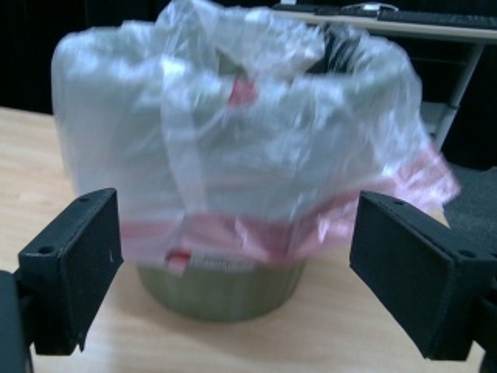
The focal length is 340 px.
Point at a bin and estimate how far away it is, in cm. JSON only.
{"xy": [224, 289], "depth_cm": 25.2}
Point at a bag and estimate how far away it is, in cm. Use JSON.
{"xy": [227, 148], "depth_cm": 15.8}
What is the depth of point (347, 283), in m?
0.32
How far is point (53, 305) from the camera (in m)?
0.07
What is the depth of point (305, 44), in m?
0.28
